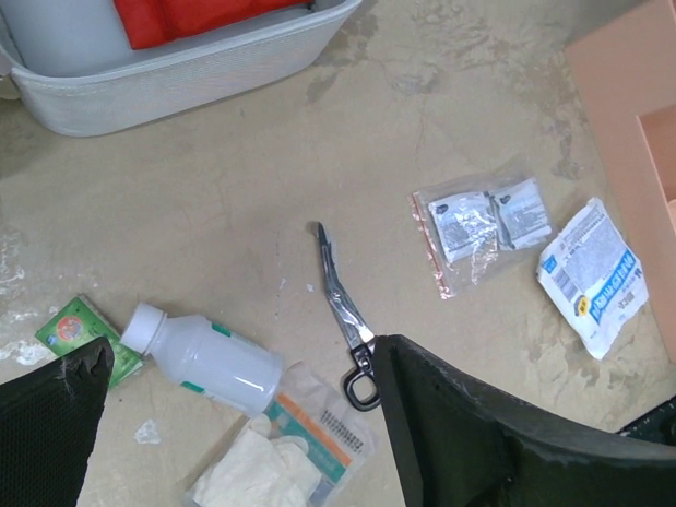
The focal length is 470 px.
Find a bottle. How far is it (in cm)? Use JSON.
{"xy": [206, 357], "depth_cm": 28.4}
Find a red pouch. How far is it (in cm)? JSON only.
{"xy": [149, 24], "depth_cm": 29.7}
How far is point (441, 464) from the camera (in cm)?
10.9
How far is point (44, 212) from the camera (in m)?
0.300
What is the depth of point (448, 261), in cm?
38.3
